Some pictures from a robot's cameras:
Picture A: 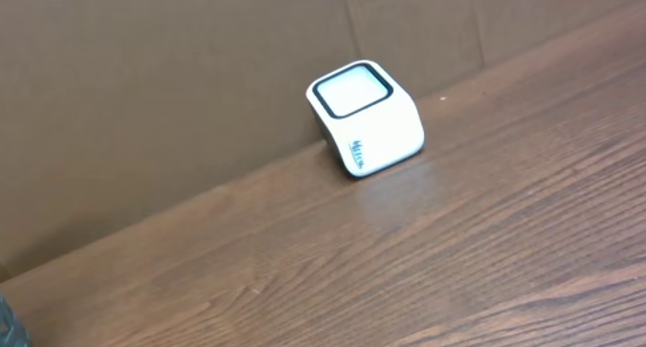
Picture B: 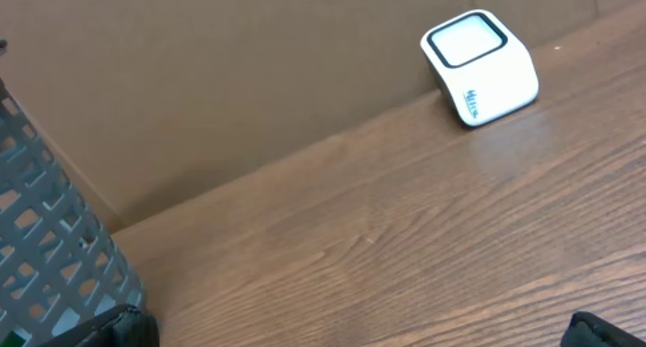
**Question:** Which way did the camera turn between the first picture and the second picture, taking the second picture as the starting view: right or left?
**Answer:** Right

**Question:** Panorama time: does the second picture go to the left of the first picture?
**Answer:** Yes

